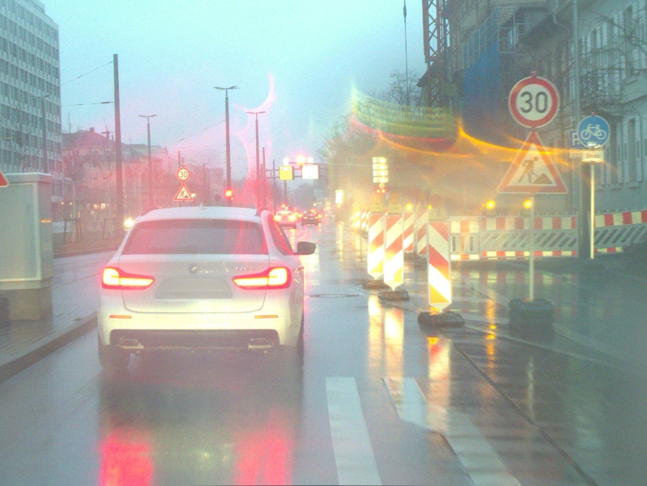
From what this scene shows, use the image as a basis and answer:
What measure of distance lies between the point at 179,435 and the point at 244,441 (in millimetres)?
529

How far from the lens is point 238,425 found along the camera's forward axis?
11.0 m

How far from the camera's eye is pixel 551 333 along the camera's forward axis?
29.8 m

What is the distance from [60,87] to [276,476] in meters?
6.47

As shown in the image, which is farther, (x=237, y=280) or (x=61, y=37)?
(x=61, y=37)

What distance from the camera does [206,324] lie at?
11.1 meters

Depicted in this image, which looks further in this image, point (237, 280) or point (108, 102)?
point (108, 102)

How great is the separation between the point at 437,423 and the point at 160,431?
6646 millimetres

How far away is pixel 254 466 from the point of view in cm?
1111

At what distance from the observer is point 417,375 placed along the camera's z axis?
56.2ft

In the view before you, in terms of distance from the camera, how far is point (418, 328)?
1707 cm

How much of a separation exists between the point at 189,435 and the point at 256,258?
151cm

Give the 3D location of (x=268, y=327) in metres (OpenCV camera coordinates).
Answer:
(-0.44, 0.68, 11.12)

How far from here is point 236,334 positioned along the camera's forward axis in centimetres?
1113

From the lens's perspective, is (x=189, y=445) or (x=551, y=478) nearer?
(x=189, y=445)

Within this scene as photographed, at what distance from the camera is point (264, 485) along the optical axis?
1106cm

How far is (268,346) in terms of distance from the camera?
36.5ft

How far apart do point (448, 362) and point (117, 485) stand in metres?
6.71

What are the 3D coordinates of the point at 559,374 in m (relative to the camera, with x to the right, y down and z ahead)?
(5.05, 2.79, 29.73)

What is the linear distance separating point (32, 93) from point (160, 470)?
627 cm

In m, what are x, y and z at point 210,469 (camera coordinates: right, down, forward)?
(-0.90, 1.79, 11.01)
